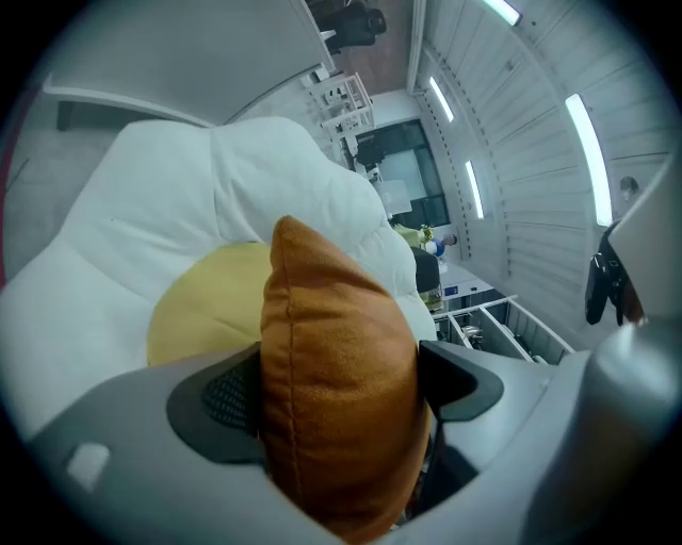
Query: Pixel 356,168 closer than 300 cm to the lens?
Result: No.
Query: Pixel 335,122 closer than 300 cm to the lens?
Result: Yes.
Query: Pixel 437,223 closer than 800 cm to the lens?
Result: Yes.
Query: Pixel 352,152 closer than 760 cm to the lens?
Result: Yes.
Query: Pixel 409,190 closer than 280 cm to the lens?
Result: No.
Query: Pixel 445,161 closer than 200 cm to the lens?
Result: No.
